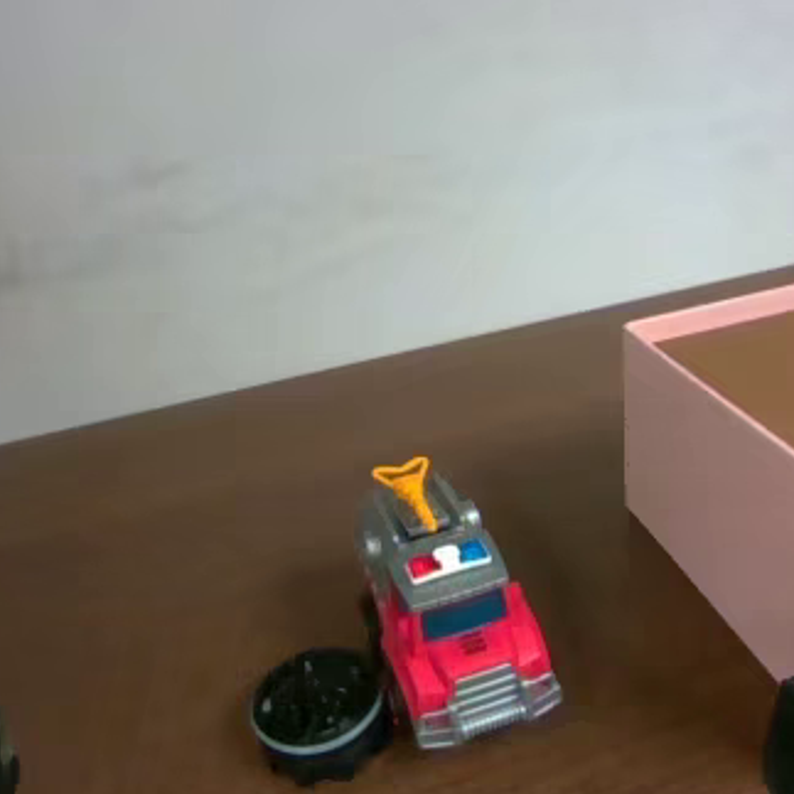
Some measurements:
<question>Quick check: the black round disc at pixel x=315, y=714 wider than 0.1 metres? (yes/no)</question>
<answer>no</answer>
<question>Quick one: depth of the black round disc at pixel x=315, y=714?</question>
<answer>about 30.3 centimetres</answer>
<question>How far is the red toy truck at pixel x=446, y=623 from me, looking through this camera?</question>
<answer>about 28.6 centimetres</answer>
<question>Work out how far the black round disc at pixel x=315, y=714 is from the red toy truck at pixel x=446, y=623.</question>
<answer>about 6.4 centimetres</answer>
